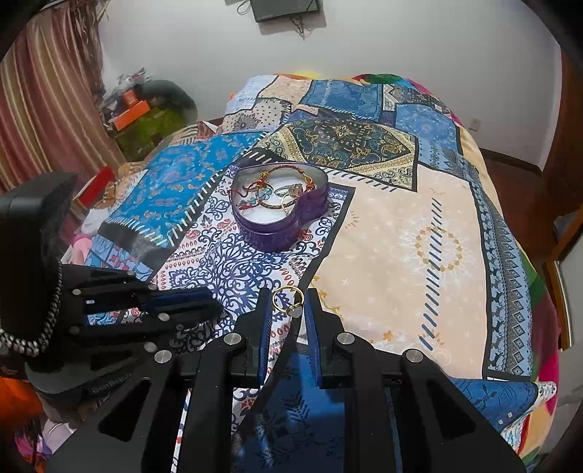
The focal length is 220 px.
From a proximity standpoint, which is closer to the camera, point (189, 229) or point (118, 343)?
point (118, 343)

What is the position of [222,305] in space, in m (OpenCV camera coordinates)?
(-0.049, 0.052, 0.170)

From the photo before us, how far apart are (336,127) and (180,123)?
5.580 feet

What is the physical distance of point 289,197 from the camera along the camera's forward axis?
20.7 centimetres

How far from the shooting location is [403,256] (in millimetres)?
186

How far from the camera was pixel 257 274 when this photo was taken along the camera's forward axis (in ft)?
0.571

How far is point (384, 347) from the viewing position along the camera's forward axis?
11.3 centimetres

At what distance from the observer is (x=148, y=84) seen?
1.107 metres

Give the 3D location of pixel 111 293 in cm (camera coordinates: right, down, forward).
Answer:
(-12.0, 3.7, 12.0)

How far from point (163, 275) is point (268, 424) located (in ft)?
0.585

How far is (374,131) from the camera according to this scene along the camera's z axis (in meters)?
0.305

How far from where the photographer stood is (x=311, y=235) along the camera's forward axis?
0.669 feet

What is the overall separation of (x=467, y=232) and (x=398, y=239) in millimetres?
93

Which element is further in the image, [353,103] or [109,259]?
[353,103]

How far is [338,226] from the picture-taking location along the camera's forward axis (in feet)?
0.706

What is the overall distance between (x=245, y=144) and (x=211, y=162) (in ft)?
0.210

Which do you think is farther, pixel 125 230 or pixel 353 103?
pixel 353 103
